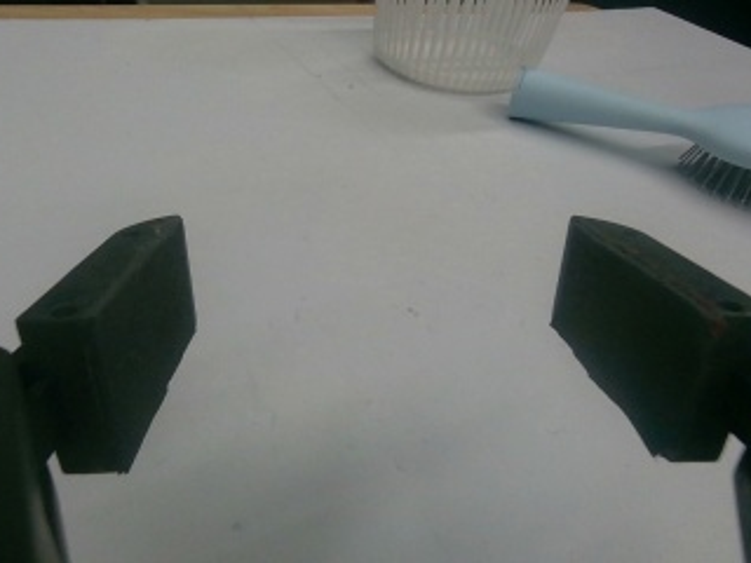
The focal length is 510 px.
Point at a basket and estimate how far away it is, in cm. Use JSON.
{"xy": [468, 41], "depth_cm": 31.7}
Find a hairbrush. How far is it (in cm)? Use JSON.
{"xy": [719, 130], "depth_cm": 27.4}
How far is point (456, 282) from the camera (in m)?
0.200
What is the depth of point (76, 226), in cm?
18.9
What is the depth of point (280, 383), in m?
0.153
